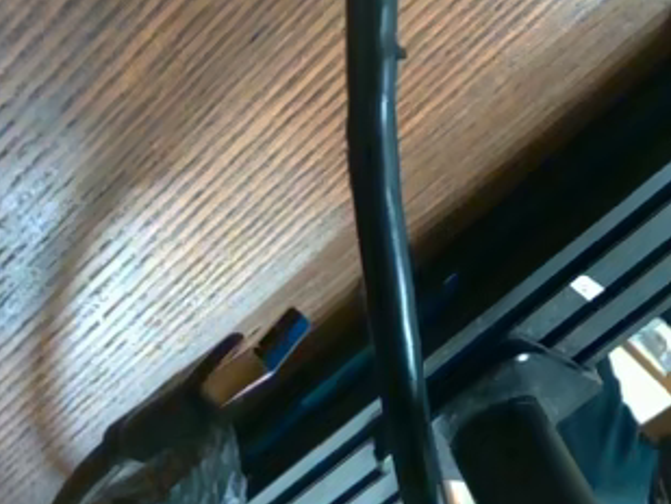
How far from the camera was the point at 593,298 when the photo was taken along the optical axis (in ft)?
0.524

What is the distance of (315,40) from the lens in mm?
107

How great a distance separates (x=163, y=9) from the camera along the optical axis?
0.319ft

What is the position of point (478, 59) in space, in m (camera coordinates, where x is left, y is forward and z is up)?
(-0.025, 0.119, 0.033)

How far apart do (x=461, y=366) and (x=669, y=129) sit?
0.222ft

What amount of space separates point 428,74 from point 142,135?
0.047 meters

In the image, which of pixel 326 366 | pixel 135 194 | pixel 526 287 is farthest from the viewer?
pixel 326 366

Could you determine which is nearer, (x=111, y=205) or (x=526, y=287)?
(x=111, y=205)

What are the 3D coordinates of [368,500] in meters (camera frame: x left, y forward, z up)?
(-0.009, 0.190, -0.065)

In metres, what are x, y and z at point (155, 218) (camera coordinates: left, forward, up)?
(0.029, 0.125, 0.006)

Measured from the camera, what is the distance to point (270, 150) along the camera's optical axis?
0.121 m

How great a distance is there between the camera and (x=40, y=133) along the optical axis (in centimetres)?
10.6

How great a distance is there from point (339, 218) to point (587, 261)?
0.175ft

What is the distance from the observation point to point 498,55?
0.120 meters

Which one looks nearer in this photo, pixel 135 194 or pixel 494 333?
pixel 135 194

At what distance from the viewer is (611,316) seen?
0.538ft

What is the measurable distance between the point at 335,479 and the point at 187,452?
0.095 meters

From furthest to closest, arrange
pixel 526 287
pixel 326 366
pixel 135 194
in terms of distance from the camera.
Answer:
1. pixel 326 366
2. pixel 526 287
3. pixel 135 194

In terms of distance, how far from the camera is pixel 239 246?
136 millimetres

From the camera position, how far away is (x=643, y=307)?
0.559 ft

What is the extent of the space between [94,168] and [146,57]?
2.1 cm

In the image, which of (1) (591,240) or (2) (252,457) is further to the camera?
(2) (252,457)
